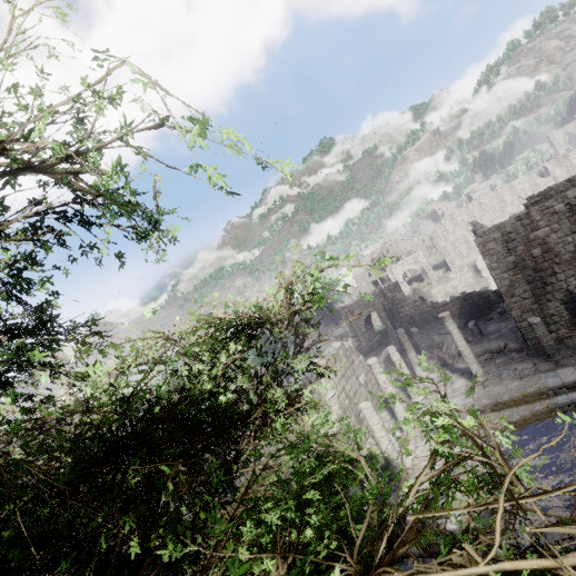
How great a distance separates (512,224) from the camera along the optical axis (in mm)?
19429

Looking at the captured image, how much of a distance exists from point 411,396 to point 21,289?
21282 millimetres

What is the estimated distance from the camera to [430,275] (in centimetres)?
6683

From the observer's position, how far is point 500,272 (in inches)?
780

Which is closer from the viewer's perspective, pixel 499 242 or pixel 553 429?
pixel 553 429

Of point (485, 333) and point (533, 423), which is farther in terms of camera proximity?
point (485, 333)

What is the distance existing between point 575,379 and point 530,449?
3.78 meters

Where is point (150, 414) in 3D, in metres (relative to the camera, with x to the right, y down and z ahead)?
(-2.09, 1.92, 5.45)

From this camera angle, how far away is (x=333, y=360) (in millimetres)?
19843

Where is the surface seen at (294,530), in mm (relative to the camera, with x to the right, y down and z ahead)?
(37, 1447, 2176)

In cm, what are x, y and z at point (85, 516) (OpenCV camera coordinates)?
(-225, 253, 400)

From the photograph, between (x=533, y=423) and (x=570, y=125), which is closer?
(x=533, y=423)

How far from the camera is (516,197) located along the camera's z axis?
196ft

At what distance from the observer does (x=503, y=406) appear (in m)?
15.9

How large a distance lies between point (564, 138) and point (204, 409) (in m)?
102

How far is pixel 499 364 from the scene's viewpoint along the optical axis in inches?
782

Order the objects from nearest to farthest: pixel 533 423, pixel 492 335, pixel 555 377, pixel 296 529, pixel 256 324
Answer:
1. pixel 296 529
2. pixel 256 324
3. pixel 533 423
4. pixel 555 377
5. pixel 492 335

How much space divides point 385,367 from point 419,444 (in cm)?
980

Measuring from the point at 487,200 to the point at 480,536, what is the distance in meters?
70.7

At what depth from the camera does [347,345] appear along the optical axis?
72.2 feet

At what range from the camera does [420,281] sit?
237ft

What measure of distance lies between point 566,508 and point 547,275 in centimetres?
1276

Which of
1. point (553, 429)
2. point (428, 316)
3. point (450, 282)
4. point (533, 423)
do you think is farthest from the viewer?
point (450, 282)
